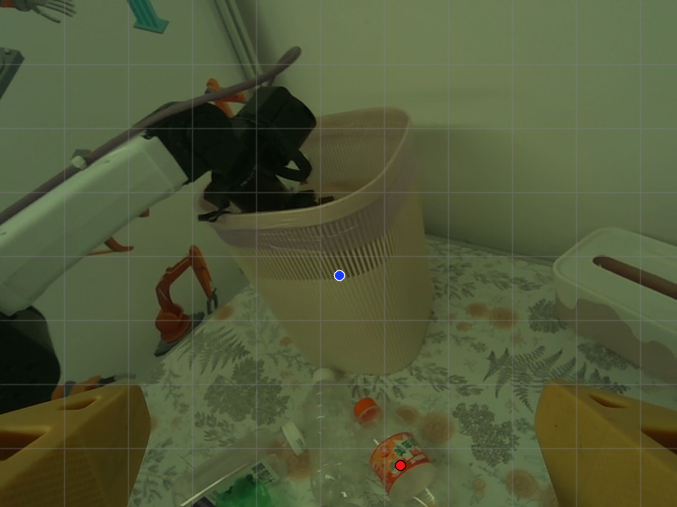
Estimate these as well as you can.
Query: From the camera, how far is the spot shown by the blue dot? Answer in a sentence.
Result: Along the camera's viewing axis, the spot shown by the blue dot is 460 mm out.
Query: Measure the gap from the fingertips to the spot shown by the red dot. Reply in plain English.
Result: Straight-line range from the fingertips to the spot shown by the red dot: 384 mm.
